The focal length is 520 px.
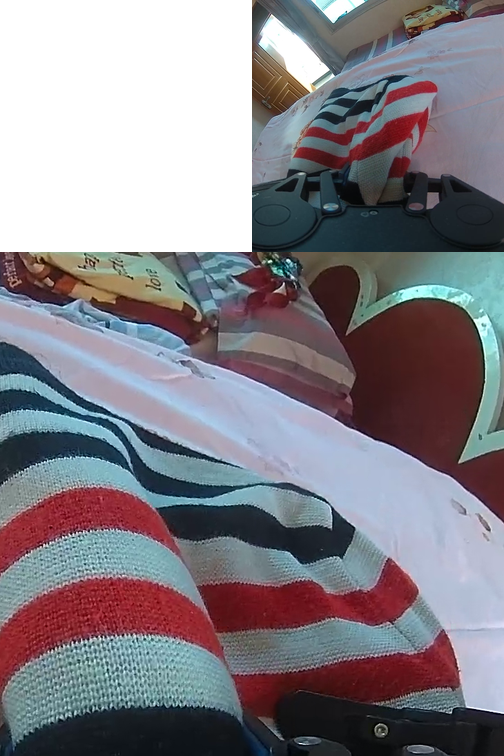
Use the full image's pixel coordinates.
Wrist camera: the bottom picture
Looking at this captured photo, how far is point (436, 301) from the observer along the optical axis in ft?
4.816

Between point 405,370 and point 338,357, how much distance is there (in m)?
0.285

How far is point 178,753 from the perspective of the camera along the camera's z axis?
3.64 inches

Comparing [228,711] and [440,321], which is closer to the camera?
[228,711]

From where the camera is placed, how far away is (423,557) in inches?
18.77

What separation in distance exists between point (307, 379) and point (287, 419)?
87.7cm

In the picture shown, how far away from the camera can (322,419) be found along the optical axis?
21.84 inches

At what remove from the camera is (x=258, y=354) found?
4.097 ft

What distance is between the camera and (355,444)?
1.887ft

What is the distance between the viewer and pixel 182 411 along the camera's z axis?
1.190 feet

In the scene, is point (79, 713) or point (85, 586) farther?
point (85, 586)

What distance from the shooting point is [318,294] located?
186.2cm

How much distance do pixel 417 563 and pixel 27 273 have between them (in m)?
0.991

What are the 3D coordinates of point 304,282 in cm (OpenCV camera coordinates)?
(19.5, -71.1, 155.5)

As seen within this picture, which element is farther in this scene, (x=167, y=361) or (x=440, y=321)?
(x=440, y=321)

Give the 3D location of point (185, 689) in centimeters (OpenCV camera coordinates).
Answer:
(-1.4, 3.9, 10.3)

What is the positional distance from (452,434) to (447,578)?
99.3cm
